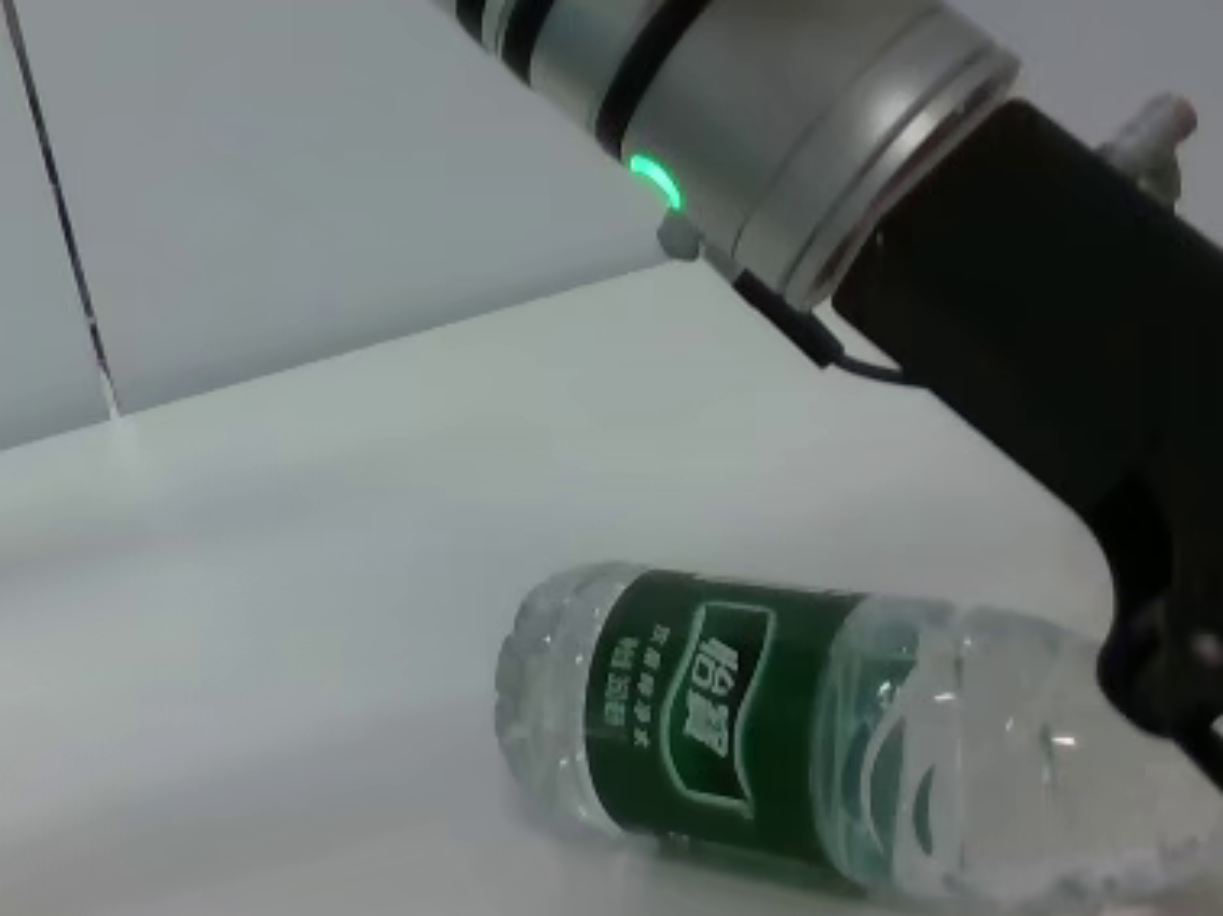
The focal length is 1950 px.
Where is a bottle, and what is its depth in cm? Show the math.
Position in the image: (930, 755)
Edge pixels: (873, 893), (922, 603)
Apparent size = sqrt((922 - 873)^2 + (893 - 603)^2) = 294 px
Real size: about 6.0 cm
Distance = focal length * real size / apparent size = 1950 * 6.0 / 294 = 39.8 cm
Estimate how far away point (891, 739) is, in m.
0.390
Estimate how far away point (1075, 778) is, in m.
0.378
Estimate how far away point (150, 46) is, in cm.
85.1
